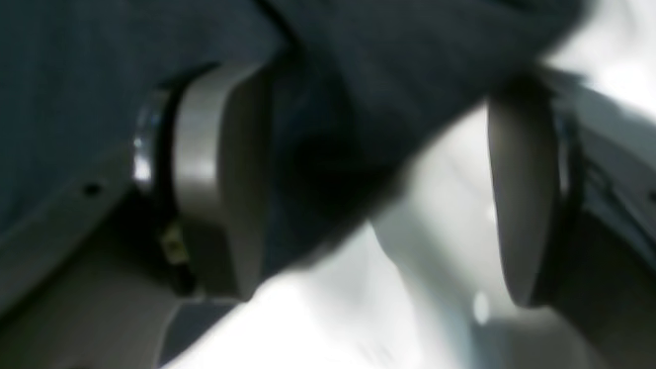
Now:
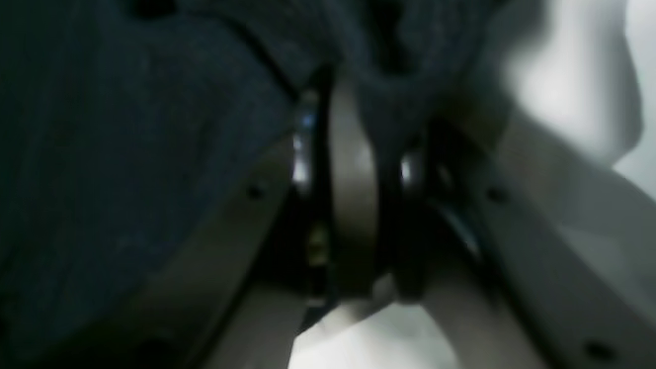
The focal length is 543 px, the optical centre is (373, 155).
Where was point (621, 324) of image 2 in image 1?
on the gripper
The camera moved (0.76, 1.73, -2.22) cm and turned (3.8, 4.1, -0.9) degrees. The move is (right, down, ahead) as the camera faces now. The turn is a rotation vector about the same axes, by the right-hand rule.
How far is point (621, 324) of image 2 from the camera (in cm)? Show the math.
Match in image 1: it moves with the camera, so can't triangulate
Depth: about 6.1 cm
